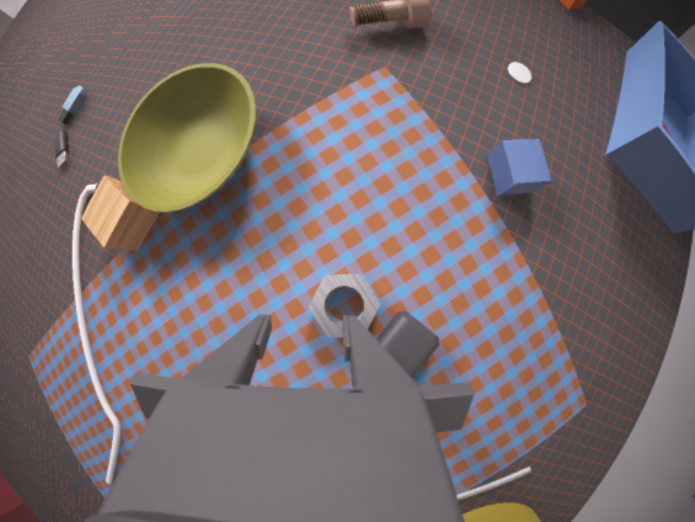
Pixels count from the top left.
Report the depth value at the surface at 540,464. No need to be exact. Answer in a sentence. It's roughly 162mm from the lens.
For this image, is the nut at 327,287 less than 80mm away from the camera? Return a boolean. false
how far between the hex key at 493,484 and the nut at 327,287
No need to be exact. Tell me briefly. Straight line: 176mm.
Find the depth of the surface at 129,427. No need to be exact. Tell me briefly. Somewhere near 181mm.
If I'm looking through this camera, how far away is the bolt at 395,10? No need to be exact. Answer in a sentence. It's about 163mm away.
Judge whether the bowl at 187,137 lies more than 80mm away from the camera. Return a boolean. true
